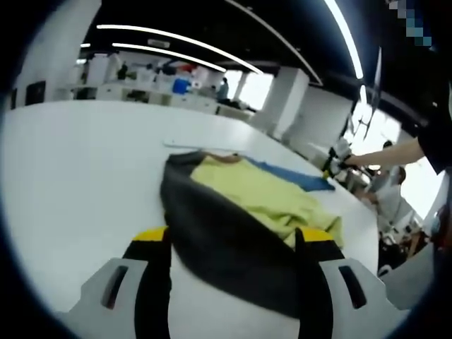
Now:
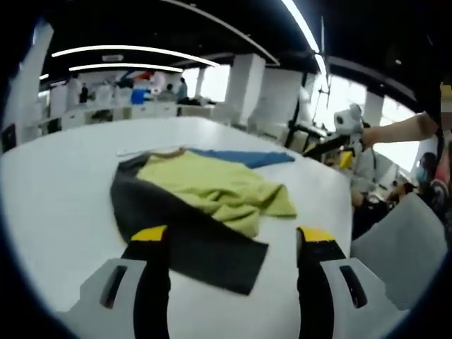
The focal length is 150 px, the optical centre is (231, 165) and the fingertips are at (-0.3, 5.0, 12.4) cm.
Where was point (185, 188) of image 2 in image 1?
[253, 204]
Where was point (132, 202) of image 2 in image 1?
[188, 207]
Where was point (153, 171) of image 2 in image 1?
[211, 175]
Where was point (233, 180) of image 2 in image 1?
[300, 205]
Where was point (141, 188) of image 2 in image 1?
[200, 193]
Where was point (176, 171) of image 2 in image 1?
[236, 180]
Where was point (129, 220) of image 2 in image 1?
[183, 228]
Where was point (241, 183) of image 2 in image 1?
[308, 210]
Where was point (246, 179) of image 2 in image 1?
[309, 206]
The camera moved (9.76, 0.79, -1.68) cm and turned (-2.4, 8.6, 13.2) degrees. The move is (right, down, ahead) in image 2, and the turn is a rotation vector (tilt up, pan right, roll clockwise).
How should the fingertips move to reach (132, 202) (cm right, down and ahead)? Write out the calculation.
Match in image 1: (188, 207)
Lens distortion: too large to triangulate
Depth: about 19.4 cm
Right of the camera: about -15.7 cm
Down from the camera: about 5.8 cm
Offset = (right, down, depth) - fingertips = (-15.7, 5.8, 19.4) - (-0.3, 5.0, 12.4) = (-15.4, 0.8, 7.0) cm
Would closing now pinch that exact spot? no
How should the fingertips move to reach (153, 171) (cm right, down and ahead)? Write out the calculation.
Match in image 1: (211, 175)
Lens distortion: too large to triangulate
Depth: about 31.3 cm
Right of the camera: about -18.1 cm
Down from the camera: about 1.3 cm
Offset = (right, down, depth) - fingertips = (-18.1, 1.3, 31.3) - (-0.3, 5.0, 12.4) = (-17.8, -3.7, 18.9) cm
Would closing now pinch that exact spot? no
